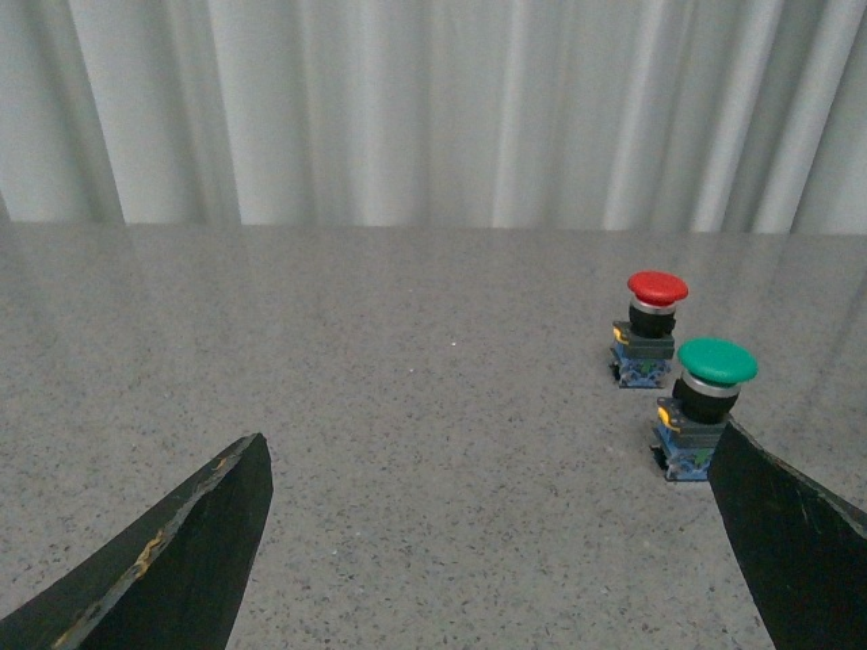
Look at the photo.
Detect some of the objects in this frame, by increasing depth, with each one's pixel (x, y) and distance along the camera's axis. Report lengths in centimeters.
1. green push button: [711, 360]; 27.2 cm
2. red push button: [659, 289]; 34.8 cm

